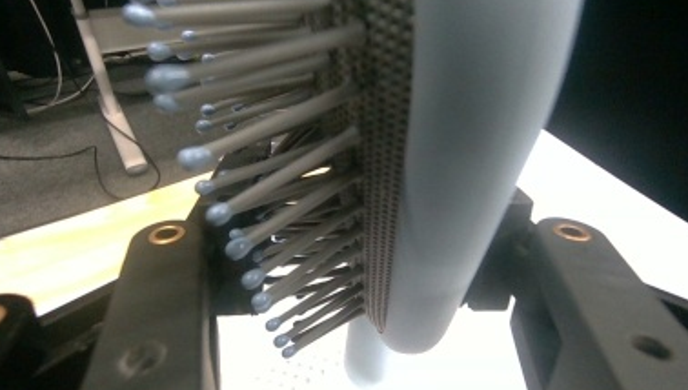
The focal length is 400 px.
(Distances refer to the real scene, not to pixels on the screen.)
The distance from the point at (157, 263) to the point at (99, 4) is 155.2 centimetres.
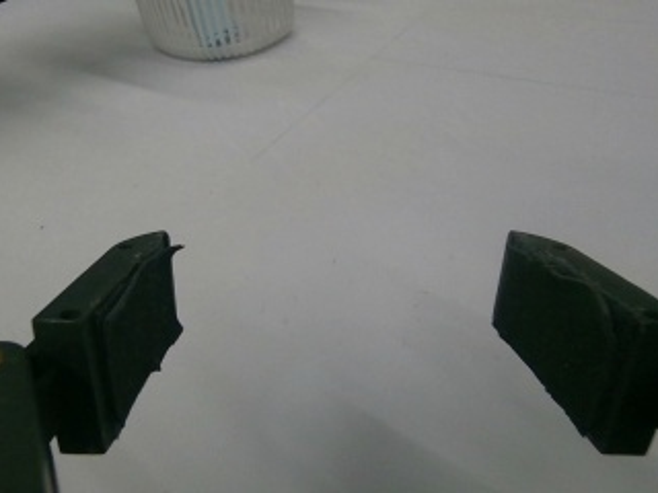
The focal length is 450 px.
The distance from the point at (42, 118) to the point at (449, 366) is 30.2 centimetres.
